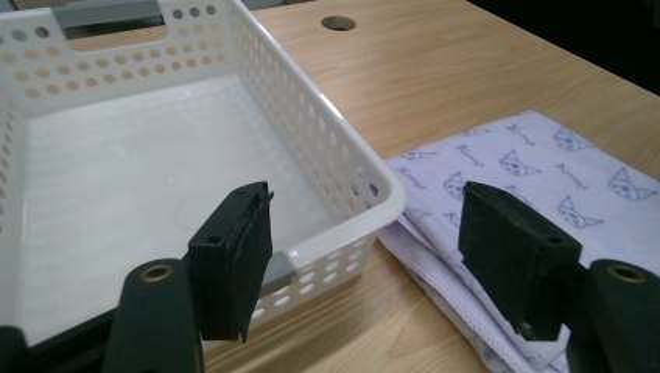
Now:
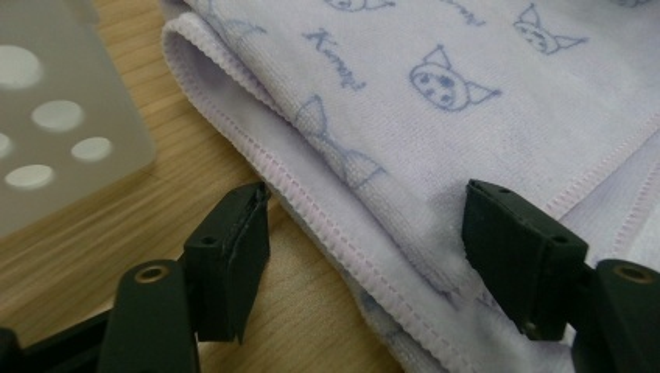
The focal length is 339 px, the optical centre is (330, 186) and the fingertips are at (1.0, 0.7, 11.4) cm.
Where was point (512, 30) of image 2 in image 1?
[556, 212]
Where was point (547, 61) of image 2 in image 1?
[579, 232]
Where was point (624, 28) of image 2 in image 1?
[629, 215]
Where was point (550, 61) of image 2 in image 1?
[581, 232]
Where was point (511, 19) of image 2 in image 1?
[555, 205]
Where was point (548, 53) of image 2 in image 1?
[579, 227]
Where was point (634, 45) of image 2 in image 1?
[634, 227]
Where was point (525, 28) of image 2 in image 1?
[564, 211]
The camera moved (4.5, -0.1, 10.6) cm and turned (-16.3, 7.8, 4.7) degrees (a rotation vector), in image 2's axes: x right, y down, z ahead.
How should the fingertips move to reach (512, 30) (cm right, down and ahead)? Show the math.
Same point in image 1: (556, 212)
Lens distortion: small
With the camera's turn undone = (556, 212) rotated by (16.3, -7.8, -4.7) degrees = (497, 100)
Shift in y = 100 - 30 = 70 px
Pixels from centre = 100 - 186 = -86 px
Depth = (focal length * move down - pixels from centre * move ahead) / shift = (339 * (-0.1) - (-86) * 10.6) / 70 = (-33.9 - (-911.6)) / 70 = 877.7 / 70 = 12.5 cm
Right of the camera = (x - centre x) * depth / focal length = (512 - 330) * 12.5 / 339 = 6.7 cm
Down from the camera = (y - centre y) * depth / focal length = (30 - 186) * 12.5 / 339 = -5.8 cm
Offset = (right, down, depth) - fingertips = (6.7, -5.8, 12.5) - (1.0, 0.7, 11.4) = (5.7, -6.5, 1.1) cm
Between the fingers? no
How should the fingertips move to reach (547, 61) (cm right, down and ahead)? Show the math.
Same point in image 1: (579, 232)
Lens distortion: small
With the camera's turn undone = (579, 232) rotated by (16.3, -7.8, -4.7) degrees = (515, 118)
Shift in y = 118 - 61 = 57 px
Pixels from centre = 118 - 186 = -68 px
Depth = (focal length * move down - pixels from centre * move ahead) / shift = (339 * (-0.1) - (-68) * 10.6) / 57 = (-33.9 - (-720.8)) / 57 = 686.9 / 57 = 12.1 cm
Right of the camera = (x - centre x) * depth / focal length = (547 - 330) * 12.1 / 339 = 7.7 cm
Down from the camera = (y - centre y) * depth / focal length = (61 - 186) * 12.1 / 339 = -4.5 cm
Offset = (right, down, depth) - fingertips = (7.7, -4.5, 12.1) - (1.0, 0.7, 11.4) = (6.7, -5.2, 0.7) cm
Between the fingers? no
